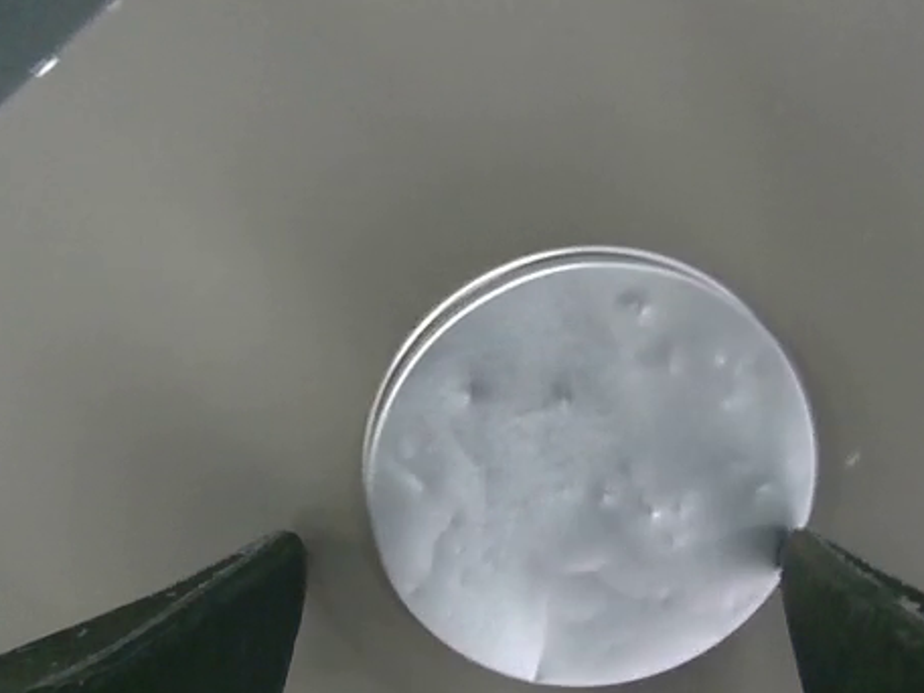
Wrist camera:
TCP lateral offset to the round silvery lid: 0.009 metres right.
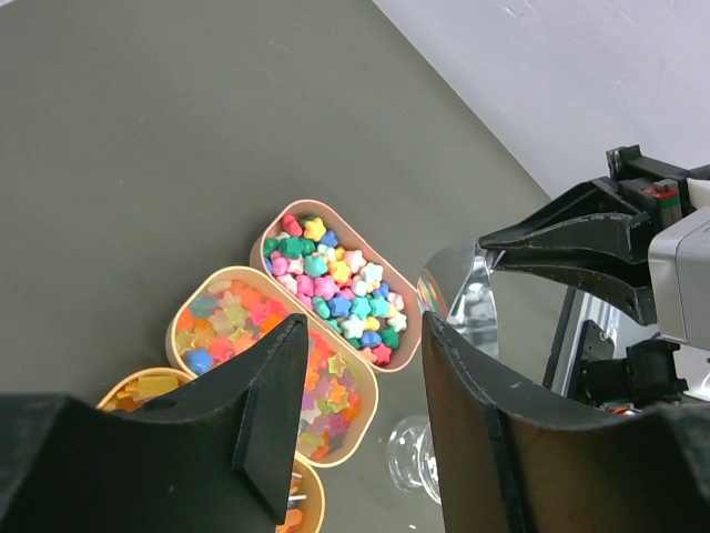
TCP lateral offset to the shiny metal scoop: 0.049 metres right.
